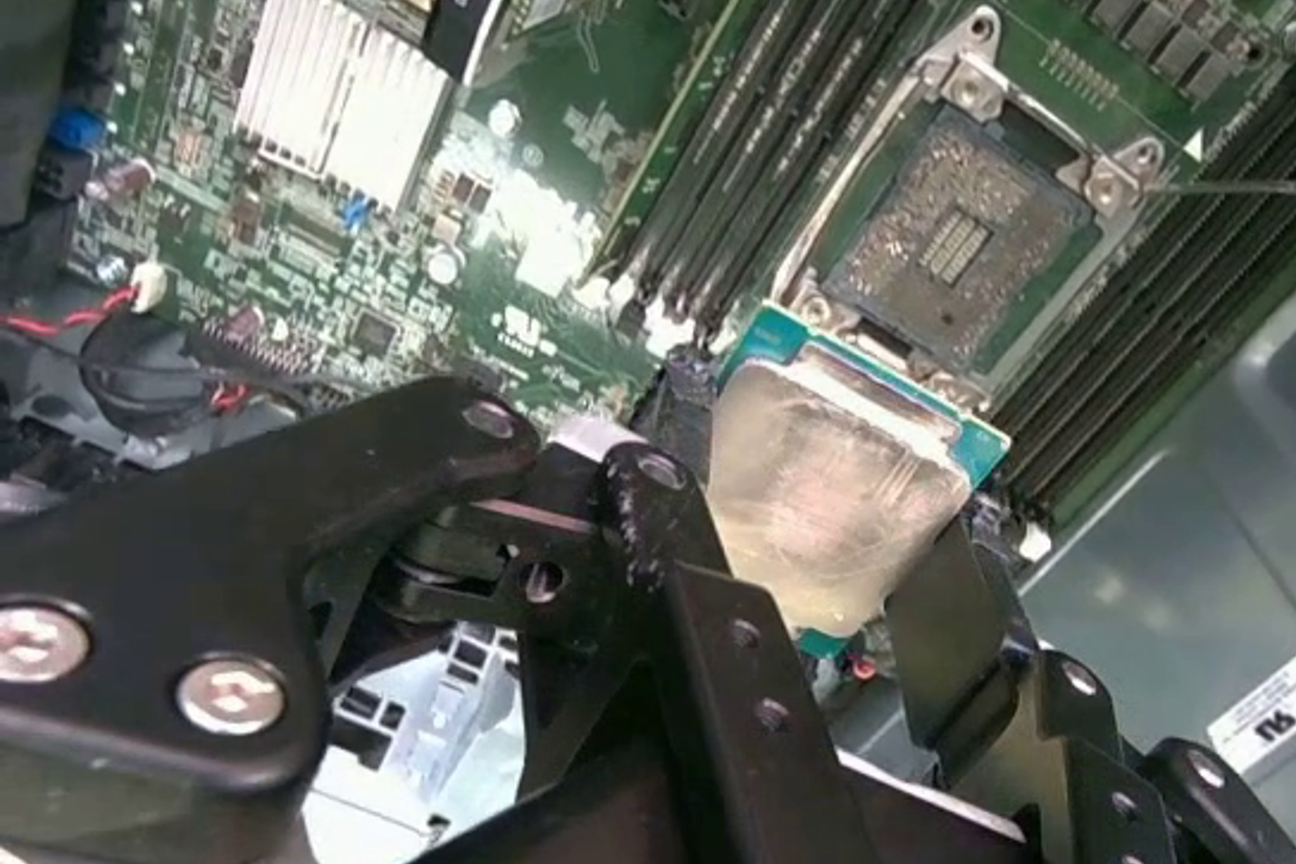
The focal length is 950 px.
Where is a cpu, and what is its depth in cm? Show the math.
Pixel: (837, 484)
Edges: (713, 417), (921, 552)
Size in pixels = sqrt((921 - 713)^2 + (552 - 417)^2) = 248 px
Physical size ≈ 4.0 cm
Distance from the camera = focal length * physical size / size in pixels = 950 * 4.0 / 248 = 15.3 cm
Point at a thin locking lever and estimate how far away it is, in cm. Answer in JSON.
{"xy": [1278, 184], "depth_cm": 25.0}
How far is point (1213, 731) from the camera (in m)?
0.226
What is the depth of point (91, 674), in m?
0.057
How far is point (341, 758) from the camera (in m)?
0.281
